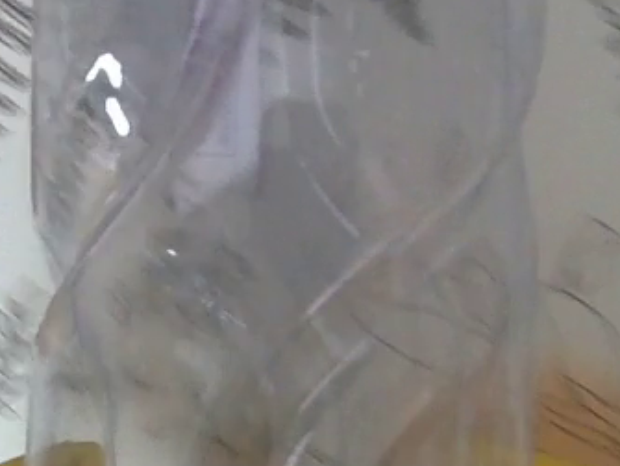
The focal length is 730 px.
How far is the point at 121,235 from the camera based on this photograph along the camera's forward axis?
11.2cm

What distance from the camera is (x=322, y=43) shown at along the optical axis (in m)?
0.11

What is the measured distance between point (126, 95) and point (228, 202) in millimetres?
24

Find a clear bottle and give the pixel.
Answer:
(282, 219)

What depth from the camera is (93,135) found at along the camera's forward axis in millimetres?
113

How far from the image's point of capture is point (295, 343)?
0.11 meters

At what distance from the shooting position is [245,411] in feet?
0.35

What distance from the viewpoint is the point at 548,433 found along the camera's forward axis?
0.10m

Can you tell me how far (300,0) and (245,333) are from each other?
5.1 cm

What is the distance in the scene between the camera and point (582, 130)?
0.10 metres

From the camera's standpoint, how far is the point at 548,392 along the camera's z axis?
104 millimetres

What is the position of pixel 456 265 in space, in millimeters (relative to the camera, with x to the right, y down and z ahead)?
(21, 5, 106)

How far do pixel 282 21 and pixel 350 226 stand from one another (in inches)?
1.30

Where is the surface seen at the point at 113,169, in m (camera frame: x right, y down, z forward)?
(-0.031, -0.010, 0.112)
